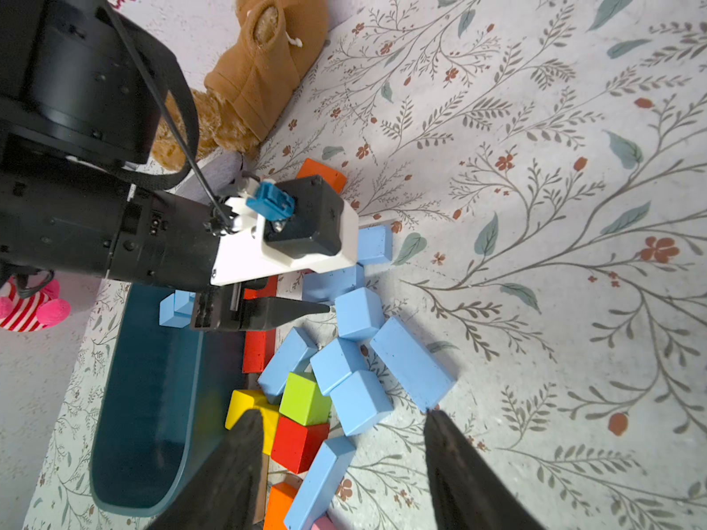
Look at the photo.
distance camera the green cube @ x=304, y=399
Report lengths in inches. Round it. That's 9 inches.
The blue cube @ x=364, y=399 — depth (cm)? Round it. 21 centimeters or so.
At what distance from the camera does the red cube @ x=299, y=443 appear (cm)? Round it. I'd say 22 centimeters.
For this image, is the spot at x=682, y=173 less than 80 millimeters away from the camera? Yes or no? no
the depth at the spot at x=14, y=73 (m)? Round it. 0.12 meters, roughly.
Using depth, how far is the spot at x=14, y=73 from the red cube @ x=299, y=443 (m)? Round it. About 0.25 meters.
